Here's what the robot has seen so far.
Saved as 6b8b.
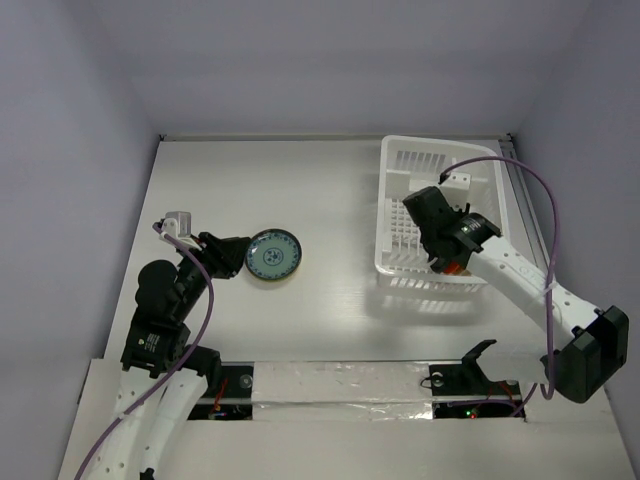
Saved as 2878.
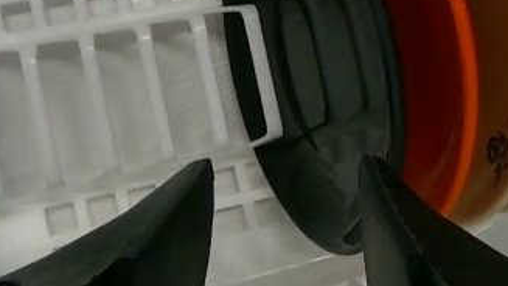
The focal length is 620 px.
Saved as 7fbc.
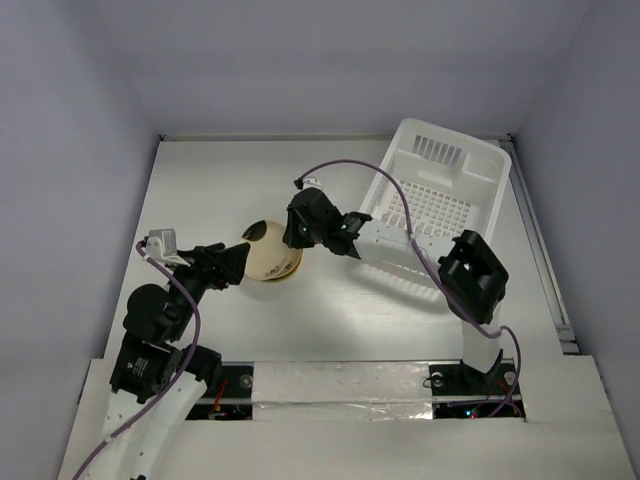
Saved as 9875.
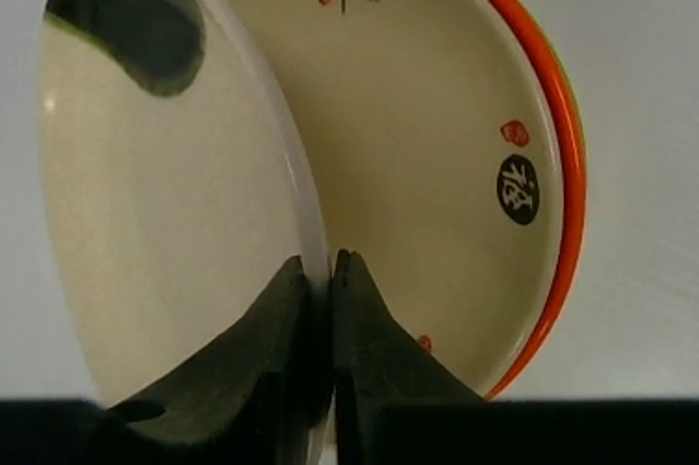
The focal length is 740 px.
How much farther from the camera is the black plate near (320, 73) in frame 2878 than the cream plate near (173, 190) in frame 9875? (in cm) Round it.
3 cm

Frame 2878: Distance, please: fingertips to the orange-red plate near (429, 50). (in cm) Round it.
6 cm

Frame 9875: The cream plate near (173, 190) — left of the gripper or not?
yep

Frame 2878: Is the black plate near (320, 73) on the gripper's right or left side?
right

